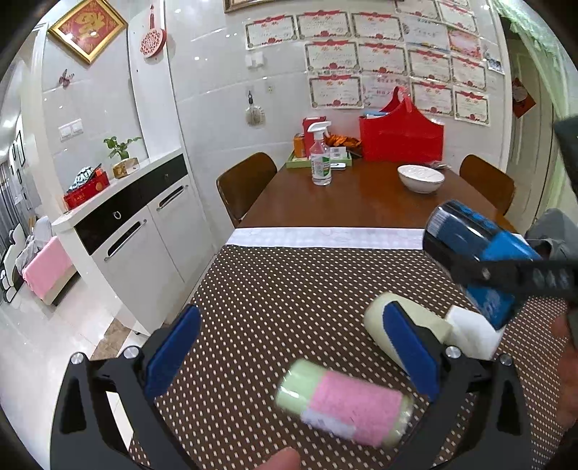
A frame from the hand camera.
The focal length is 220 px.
Prompt: The spot at 150,271 or the spot at 358,267: which one is farther away from the camera?
Response: spot at 150,271

Prompt: In three-dimensional space, how far apart are the spot at 365,351 and the spot at 393,158? (in cm) Round it. Number only.
Response: 95

Prompt: If I'm looking through this camera, how far away is the spot at 365,351? (in cm) Round it. Number only.
Response: 27

Prompt: Distance of the spot at 150,271 relative to the spot at 168,262? (in cm) Round it. Number only.
Response: 16

